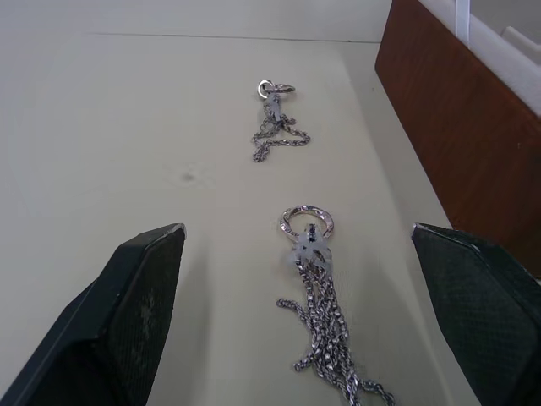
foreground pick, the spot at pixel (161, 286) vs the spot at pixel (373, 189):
the spot at pixel (161, 286)
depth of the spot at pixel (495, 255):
7 centimeters
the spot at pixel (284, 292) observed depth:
11 centimeters
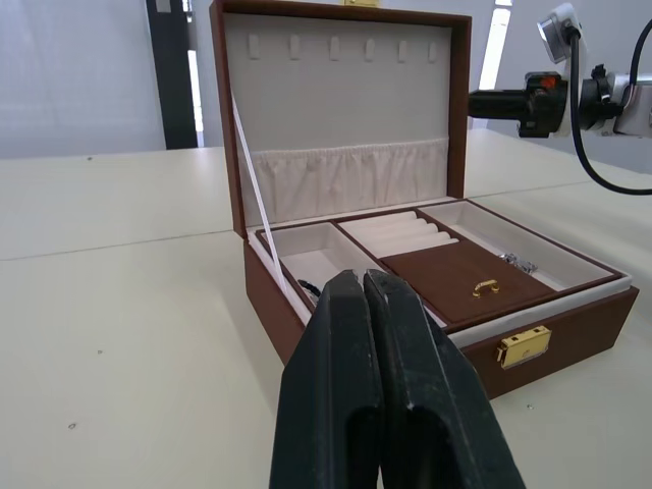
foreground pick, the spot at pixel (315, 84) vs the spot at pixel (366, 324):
the spot at pixel (366, 324)
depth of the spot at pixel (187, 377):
25 centimeters
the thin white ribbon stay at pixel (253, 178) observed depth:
29 centimeters
